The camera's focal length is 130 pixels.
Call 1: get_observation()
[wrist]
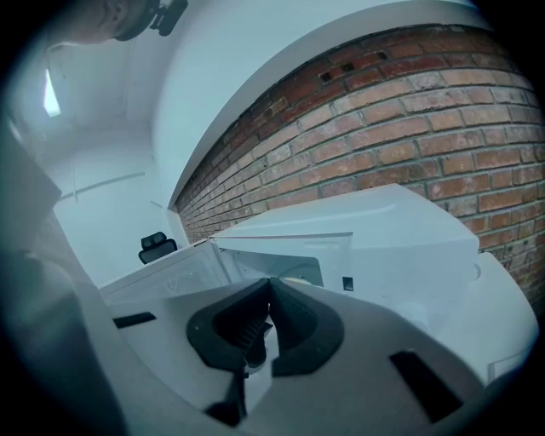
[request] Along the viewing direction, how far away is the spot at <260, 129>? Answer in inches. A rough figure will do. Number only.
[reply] 18
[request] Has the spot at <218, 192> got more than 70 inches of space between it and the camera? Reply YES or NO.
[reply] NO
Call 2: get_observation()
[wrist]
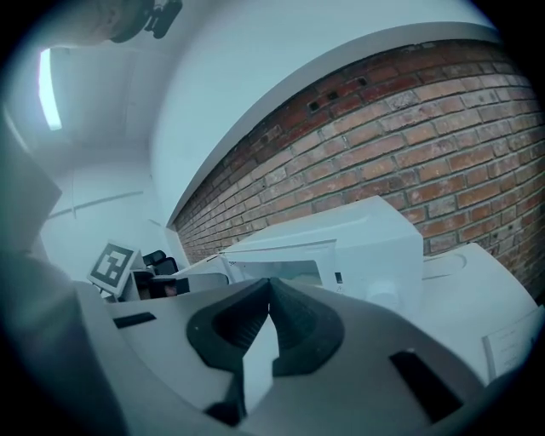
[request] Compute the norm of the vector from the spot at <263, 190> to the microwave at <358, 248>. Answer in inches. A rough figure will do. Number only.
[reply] 20
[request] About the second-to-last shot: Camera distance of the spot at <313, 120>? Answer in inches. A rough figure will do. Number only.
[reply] 13
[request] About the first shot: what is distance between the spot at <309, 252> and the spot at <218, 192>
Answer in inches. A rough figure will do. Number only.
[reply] 31
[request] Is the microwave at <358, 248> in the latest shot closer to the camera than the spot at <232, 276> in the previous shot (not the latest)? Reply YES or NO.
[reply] YES
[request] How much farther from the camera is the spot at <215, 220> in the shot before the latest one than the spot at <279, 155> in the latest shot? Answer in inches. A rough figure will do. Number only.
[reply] 18
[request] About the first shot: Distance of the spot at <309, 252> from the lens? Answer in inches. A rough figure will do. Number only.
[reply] 6
